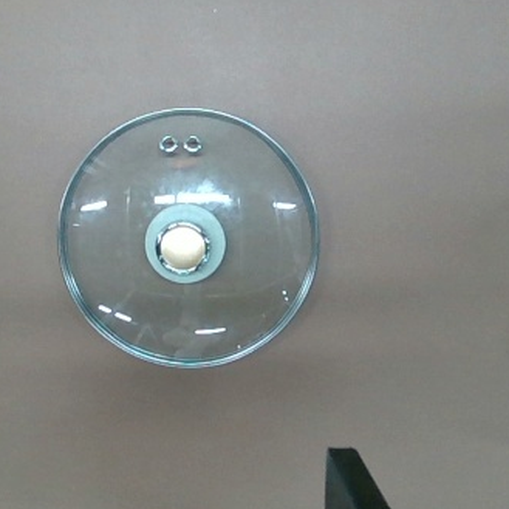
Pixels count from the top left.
What's the actual width across the lid at pixel x=189, y=229?
A) 1.3 in
B) 4.8 in
C) 2.5 in
D) 9.3 in
D)
